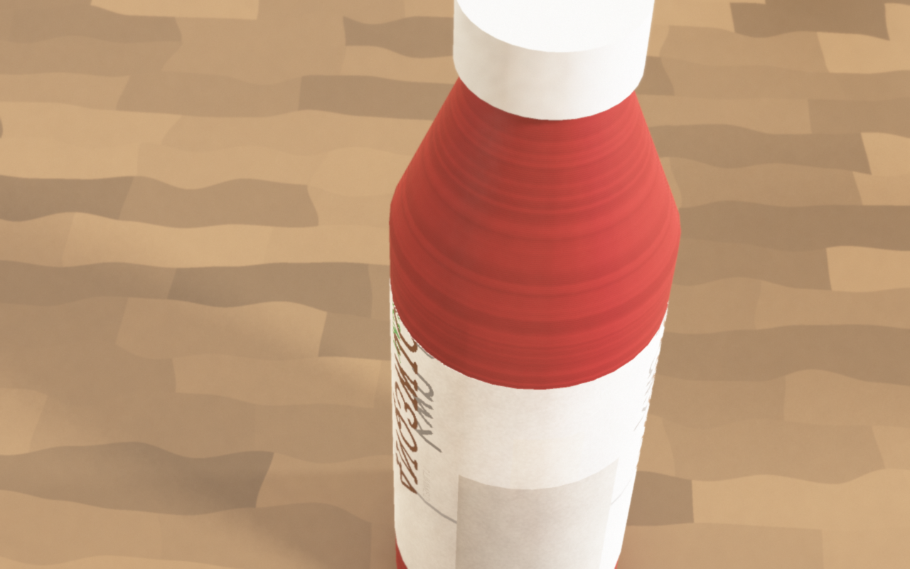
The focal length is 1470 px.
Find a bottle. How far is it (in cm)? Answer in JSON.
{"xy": [528, 291], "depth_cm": 23.7}
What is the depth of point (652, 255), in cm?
24.4
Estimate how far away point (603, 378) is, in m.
0.255
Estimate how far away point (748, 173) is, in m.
0.429
